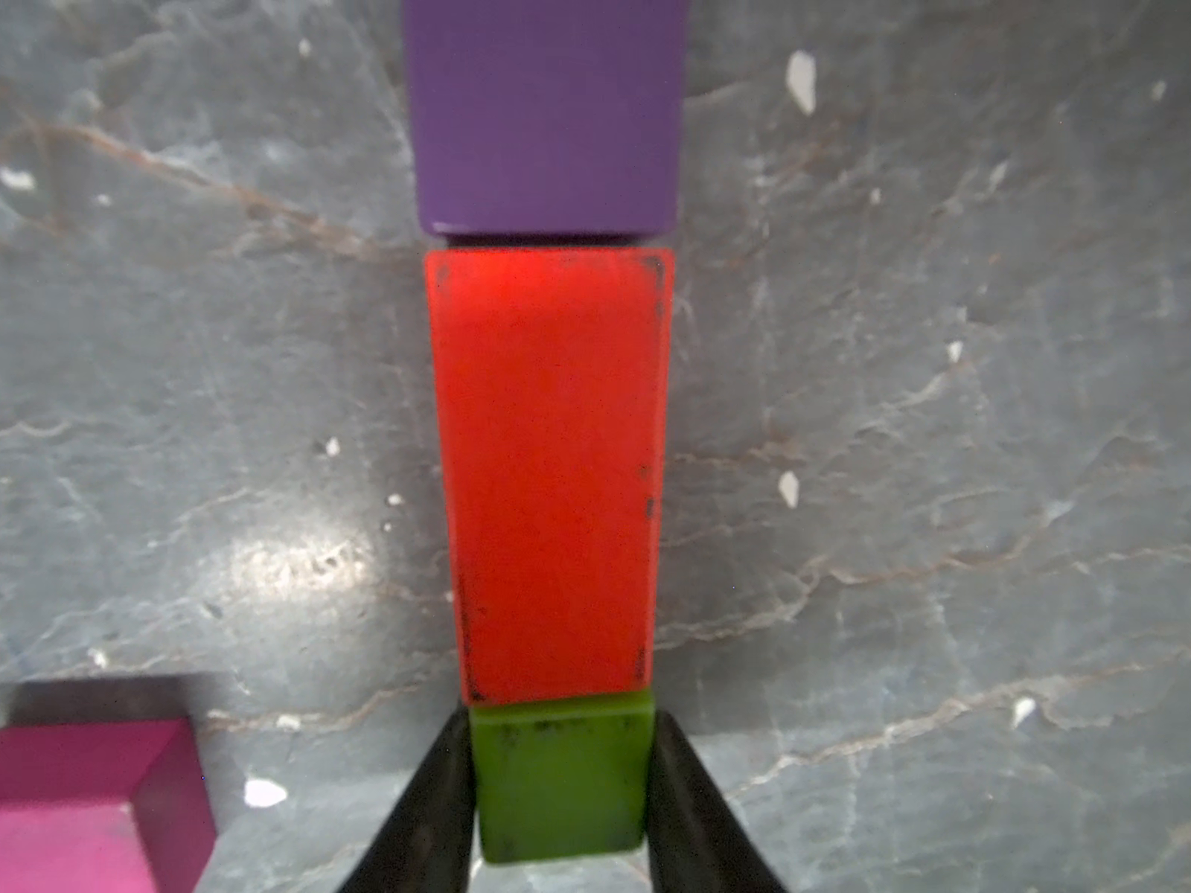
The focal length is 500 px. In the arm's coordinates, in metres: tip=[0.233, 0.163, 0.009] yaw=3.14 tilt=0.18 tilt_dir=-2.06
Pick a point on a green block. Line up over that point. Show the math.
Green block: pixel (560, 754)
Going straight down, the gripper lands at: (570, 733)
Gap right in the image ≈ -0.002 m
Gap up in the image ≈ 0.010 m (measured parallel to the ground, though from here the point appears below the landing spot)
Image right, in the arm's axes = (cos(yaw), sin(yaw)) = (cos(3.14), sin(3.14)) = (-1.000, 0.002)
Image up, in the arm's axes = (-sin(yaw), cos(yaw)) = (-0.002, -1.000)
Move = gap right × image right + gap up × image up = -0.002 × (-1.000, 0.002) + 0.010 × (-0.002, -1.000) = (0.002, -0.010) m
New position = tip + move = (0.233, 0.163) + (0.002, -0.010) = (0.235, 0.153) m
Distance to move = √(0.002² + (-0.010)²) = 0.010 m
Lined up already (within 0.02 m)? 0.010 < 0.02, so yes
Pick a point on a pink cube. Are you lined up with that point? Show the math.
Pink cube: pixel (69, 807)
Going straight down, the gripper lands at: (570, 733)
Gap right in the image ≈ -0.076 m
Gap up in the image ≈ 0.006 m (measured parallel to the ground, though from here the point appears below the landing spot)
Image right, in the arm's axes = (cos(yaw), sin(yaw)) = (cos(3.14), sin(3.14)) = (-1.000, 0.002)
Image up, in the arm's axes = (-sin(yaw), cos(yaw)) = (-0.002, -1.000)
Move = gap right × image right + gap up × image up = -0.076 × (-1.000, 0.002) + 0.006 × (-0.002, -1.000) = (0.076, -0.006) m
New position = tip + move = (0.233, 0.163) + (0.076, -0.006) = (0.309, 0.157) m
Distance to move = √(0.076² + (-0.006)²) = 0.076 m
Lined up (within 0.02 m)? 0.076 ≥ 0.02, so no
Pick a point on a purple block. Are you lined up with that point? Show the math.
Purple block: pixel (545, 181)
Going straight down, the gripper lands at: (570, 733)
Gap right in the image ≈ -0.004 m
Gap up in the image ≈ 0.087 m
Image right, in the arm's axes = (cos(yaw), sin(yaw)) = (cos(3.14), sin(3.14)) = (-1.000, 0.002)
Image up, in the arm's axes = (-sin(yaw), cos(yaw)) = (-0.002, -1.000)
Move = gap right × image right + gap up × image up = -0.004 × (-1.000, 0.002) + 0.087 × (-0.002, -1.000) = (0.004, -0.087) m
New position = tip + move = (0.233, 0.163) + (0.004, -0.087) = (0.237, 0.076) m
Distance to move = √(0.004² + (-0.087)²) = 0.087 m
Lined up (within 0.02 m)? 0.087 ≥ 0.02, so no
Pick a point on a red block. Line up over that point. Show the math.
Red block: pixel (545, 324)
Going straight down, the gripper lands at: (570, 733)
Gap right in the image ≈ -0.004 m
Gap up in the image ≈ 0.072 m
Image right, in the arm's axes = (cos(yaw), sin(yaw)) = (cos(3.14), sin(3.14)) = (-1.000, 0.002)
Image up, in the arm's axes = (-sin(yaw), cos(yaw)) = (-0.002, -1.000)
Move = gap right × image right + gap up × image up = -0.004 × (-1.000, 0.002) + 0.072 × (-0.002, -1.000) = (0.004, -0.072) m
New position = tip + move = (0.233, 0.163) + (0.004, -0.072) = (0.237, 0.091) m
Distance to move = √(0.004² + (-0.072)²) = 0.072 m
Lined up already (within 0.02 m)? 0.072 ≥ 0.02, so no
